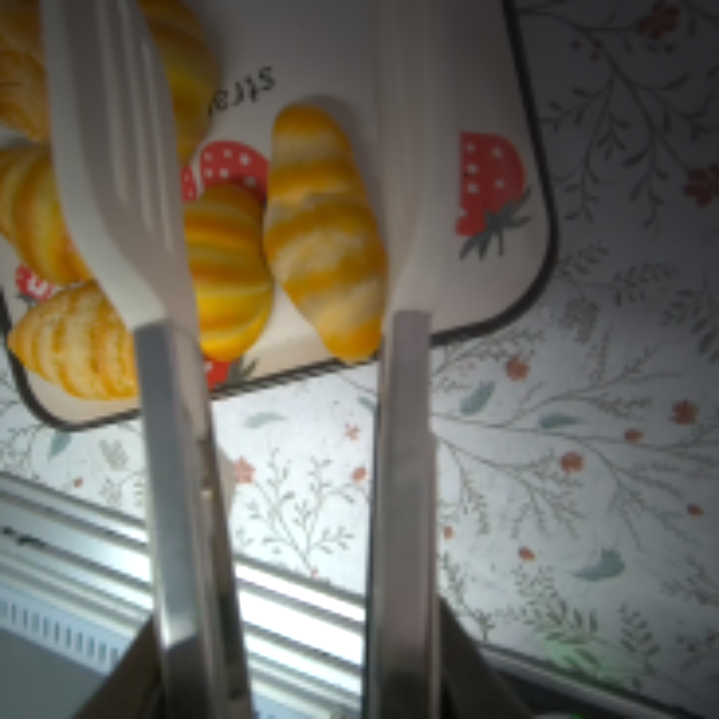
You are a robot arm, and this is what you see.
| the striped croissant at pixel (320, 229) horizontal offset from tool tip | 11 mm right |
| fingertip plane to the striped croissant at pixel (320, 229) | 138 mm |
